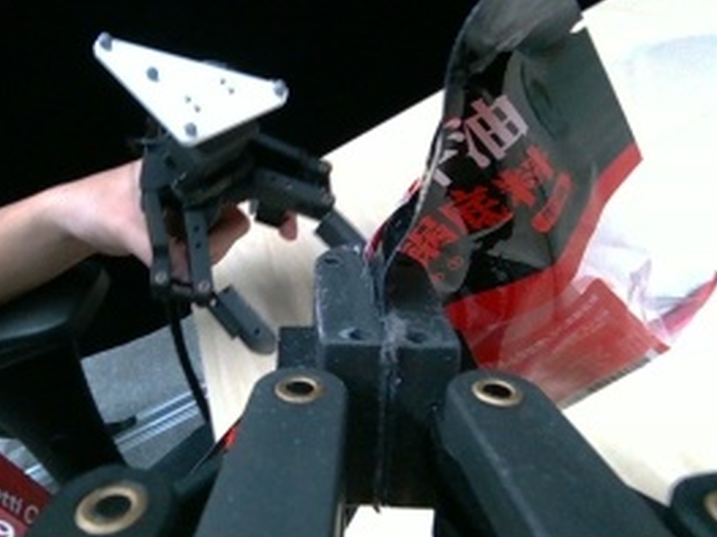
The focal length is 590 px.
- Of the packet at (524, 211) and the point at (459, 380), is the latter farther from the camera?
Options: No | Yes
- No
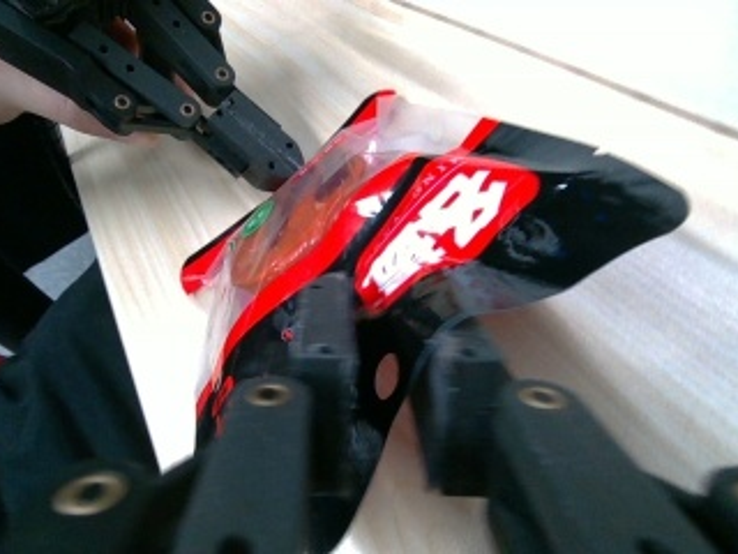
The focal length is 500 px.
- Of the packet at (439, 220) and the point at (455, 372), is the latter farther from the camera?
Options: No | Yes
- No
